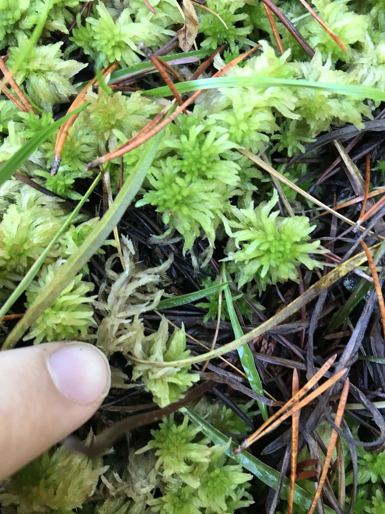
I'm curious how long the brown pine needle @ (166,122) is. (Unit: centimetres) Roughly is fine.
The physical length of the brown pine needle @ (166,122) comes to roughly 4 centimetres.
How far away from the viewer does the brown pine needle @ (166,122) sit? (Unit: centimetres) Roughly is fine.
The estimated depth of the brown pine needle @ (166,122) from the camera is 9 centimetres.
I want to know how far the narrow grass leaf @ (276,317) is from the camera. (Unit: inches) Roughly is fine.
In camera coordinates, the narrow grass leaf @ (276,317) has a depth of 4 inches.
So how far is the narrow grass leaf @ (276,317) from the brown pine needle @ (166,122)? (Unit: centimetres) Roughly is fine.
Measured in 3D, the distance from the narrow grass leaf @ (276,317) to the brown pine needle @ (166,122) is 4 centimetres.
